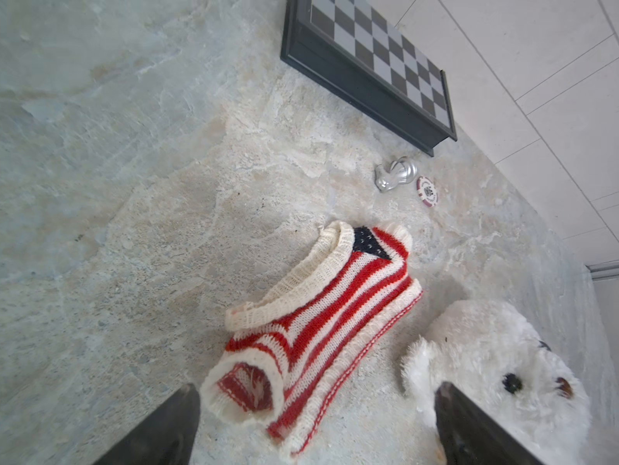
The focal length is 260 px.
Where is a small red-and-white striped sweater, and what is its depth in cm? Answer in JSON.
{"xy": [306, 333], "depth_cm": 17.9}
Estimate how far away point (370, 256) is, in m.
0.222
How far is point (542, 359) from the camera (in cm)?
21.2
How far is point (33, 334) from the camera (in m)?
0.123
